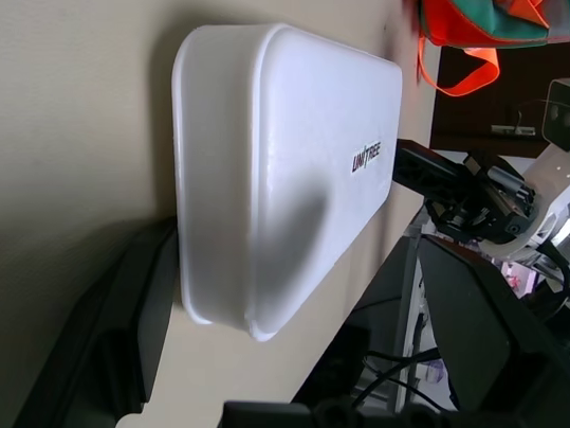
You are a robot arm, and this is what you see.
Distance of the spot at pixel column 307, row 417 from camera < 0.042 m? Write 1 for yes and 0 for no. 0
How far off is the spot at pixel column 507, row 35 from whoever took this picture? Answer in a sentence. From the lens, the spot at pixel column 507, row 35 is about 0.346 m away.
Verify: the spot at pixel column 3, row 318 has smaller depth from the camera than the spot at pixel column 296, row 100. Write 1 for yes and 0 for no. 1
How far into the scene is the spot at pixel column 477, row 284, counting from the camera? Answer in a sentence. Looking through the camera, the spot at pixel column 477, row 284 is about 0.095 m away.
How far is the spot at pixel column 103, row 241 from where the picture was taken? Answer in a sentence. Seen from the camera, the spot at pixel column 103, row 241 lies at a depth of 0.106 m.
What is the distance between the camera and the spot at pixel column 250, row 245? Answer in a sentence. Measured from the camera, the spot at pixel column 250, row 245 is 0.112 m away.
